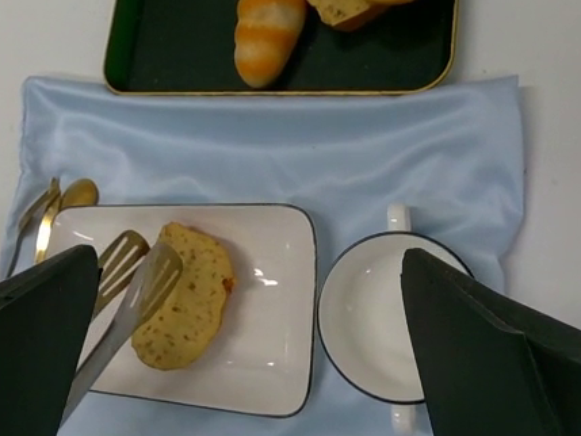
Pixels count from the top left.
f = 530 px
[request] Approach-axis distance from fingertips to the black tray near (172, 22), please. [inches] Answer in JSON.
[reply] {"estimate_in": 14.5}
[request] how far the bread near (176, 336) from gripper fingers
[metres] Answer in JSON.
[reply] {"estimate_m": 0.284}
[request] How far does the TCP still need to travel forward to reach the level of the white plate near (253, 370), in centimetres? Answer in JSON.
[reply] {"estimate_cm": 7.1}
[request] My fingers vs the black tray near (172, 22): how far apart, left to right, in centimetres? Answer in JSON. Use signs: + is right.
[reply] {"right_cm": -8.8}
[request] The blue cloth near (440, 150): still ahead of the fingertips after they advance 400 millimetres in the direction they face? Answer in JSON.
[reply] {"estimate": false}
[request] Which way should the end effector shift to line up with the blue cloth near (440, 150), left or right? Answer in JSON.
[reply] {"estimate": "right"}
